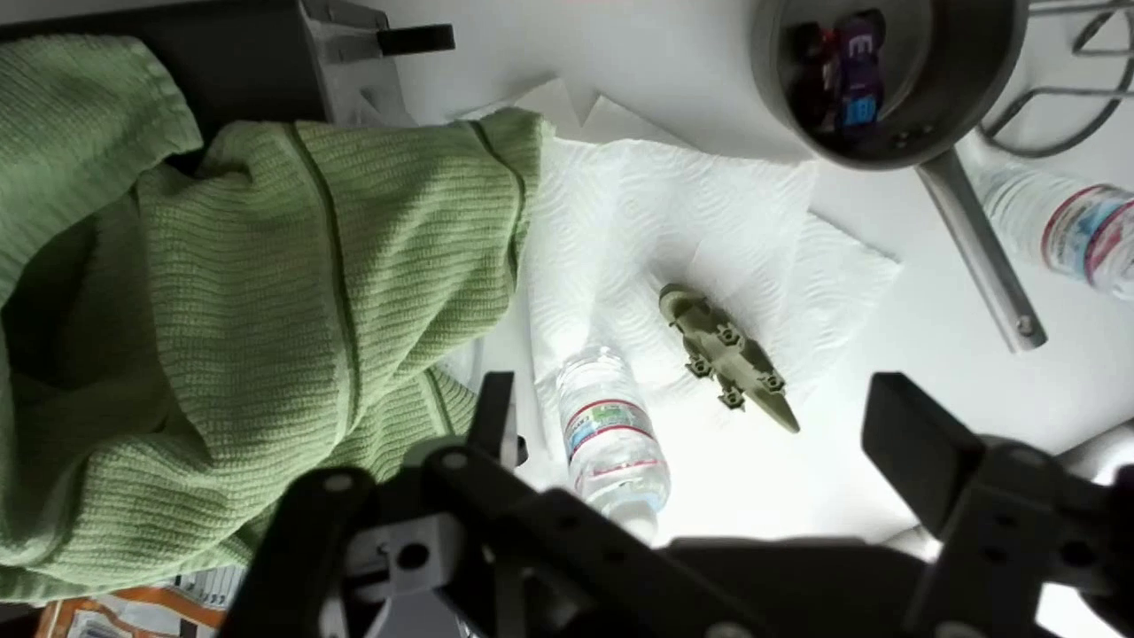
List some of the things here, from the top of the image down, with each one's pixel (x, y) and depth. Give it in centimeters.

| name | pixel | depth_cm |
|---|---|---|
| gray saucepan | [944, 64] | 44.9 |
| purple toy car | [840, 89] | 44.4 |
| white paper towel | [616, 223] | 48.3 |
| clear plastic water bottle | [1076, 228] | 39.7 |
| green towel | [177, 349] | 23.2 |
| clear plastic water bottle | [617, 465] | 38.7 |

